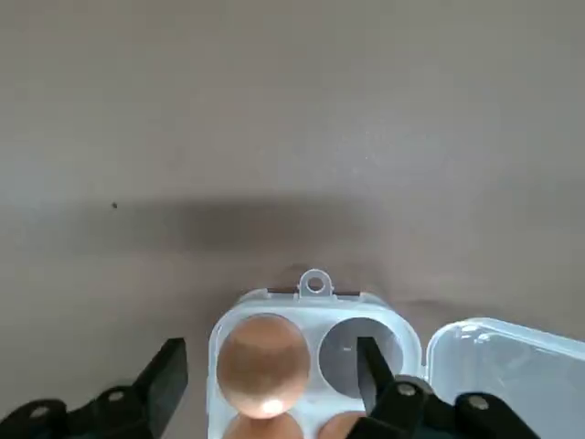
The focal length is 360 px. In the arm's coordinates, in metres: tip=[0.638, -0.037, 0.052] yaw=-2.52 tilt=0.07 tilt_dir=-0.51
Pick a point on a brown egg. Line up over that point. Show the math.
Brown egg: at (266, 353)
Where the gripper would land: (274, 342)
Error right in the image ≈ -0.003 m
Error up in the image ≈ -0.004 m
Image right, in the arm's axes = (cos(yaw), sin(yaw)) = (cos(-2.52), sin(-2.52)) = (-0.813, -0.582)
Image up, in the arm's axes = (-sin(yaw), cos(yaw)) = (0.582, -0.813)
Move = error right × image right + error up × image up = -0.003 × (-0.813, -0.582) + (-0.004) × (0.582, -0.813) = (0.000, 0.005) m
New position = tip + move = (0.638, -0.037) + (0.000, 0.005) = (0.638, -0.032) m
Distance to move = √(0.000² + 0.005²) = 0.005 m
Already lined up (within 0.02 m)? 0.005 < 0.02, so yes
